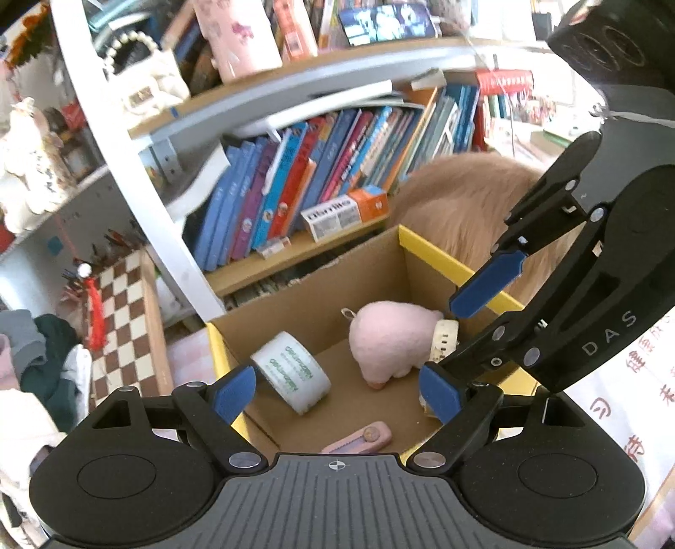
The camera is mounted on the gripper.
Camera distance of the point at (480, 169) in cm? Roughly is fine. I'd estimate 34 cm.
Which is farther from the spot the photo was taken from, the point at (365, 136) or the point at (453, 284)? That would be the point at (365, 136).
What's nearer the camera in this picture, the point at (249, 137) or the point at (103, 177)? Closer: the point at (249, 137)
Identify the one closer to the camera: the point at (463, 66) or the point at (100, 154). The closer one is the point at (100, 154).
